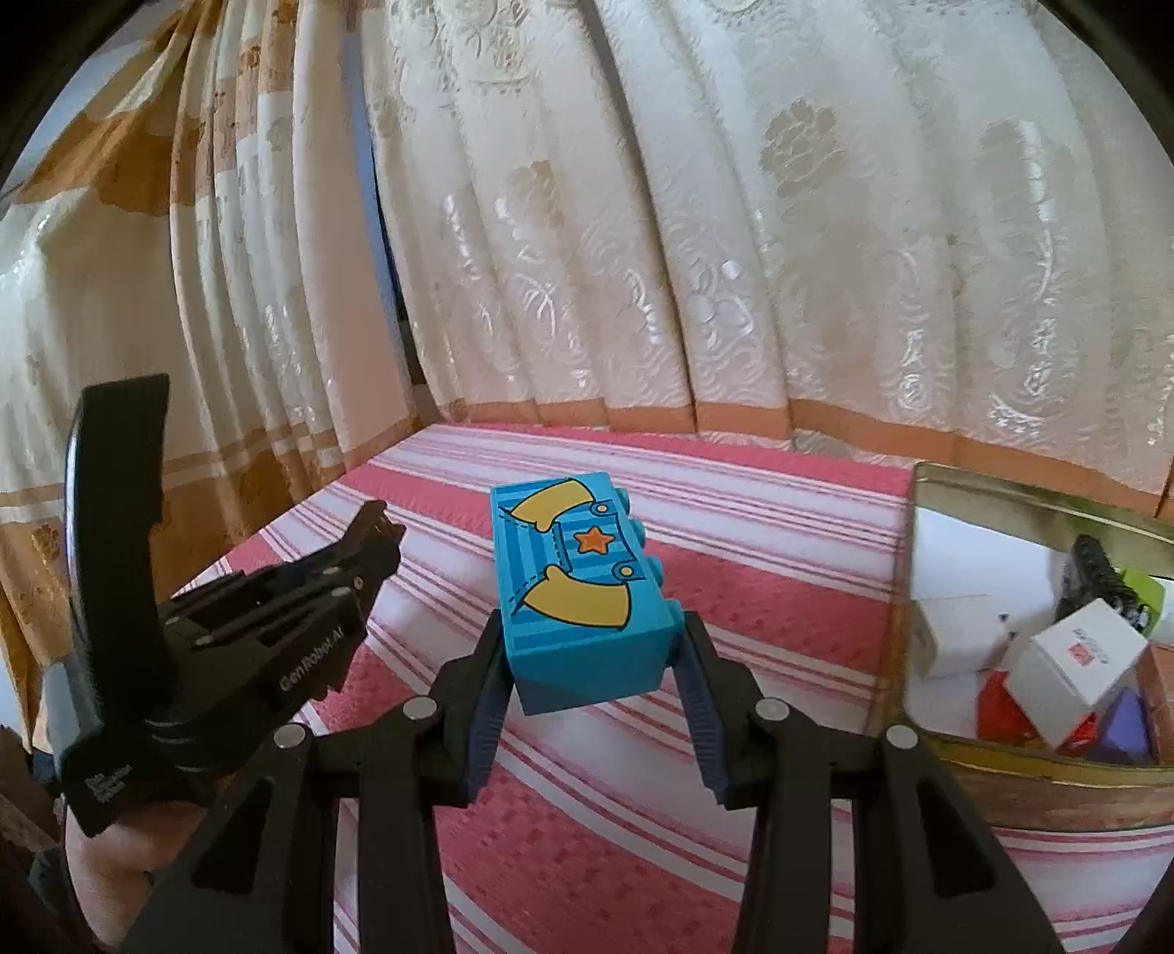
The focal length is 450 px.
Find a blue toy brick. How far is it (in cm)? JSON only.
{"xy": [588, 624], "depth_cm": 9.9}
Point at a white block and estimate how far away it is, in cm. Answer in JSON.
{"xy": [960, 634], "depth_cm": 14.4}
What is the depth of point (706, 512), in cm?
31.5
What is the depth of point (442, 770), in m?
0.063
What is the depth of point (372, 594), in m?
0.177
